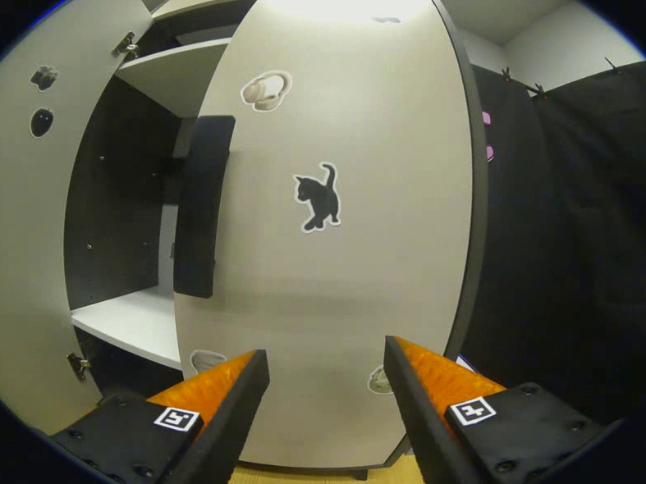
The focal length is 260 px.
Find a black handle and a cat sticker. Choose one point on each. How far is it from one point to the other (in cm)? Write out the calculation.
Black handle: at (213, 132), depth ≈ 16.7 cm
Cat sticker: at (314, 191), depth ≈ 21.0 cm
Offset in the image plane ≈ 8.6 cm
Depth offset = 21.0 - 16.7 = 4.3 cm
Total distance = sqrt(offset in the image plane^2 + depth offset^2) = sqrt(8.6^2 + 4.3^2) = 9.6 cm
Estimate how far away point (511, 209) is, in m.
0.693
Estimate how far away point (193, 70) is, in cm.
30.5
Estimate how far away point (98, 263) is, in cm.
33.1
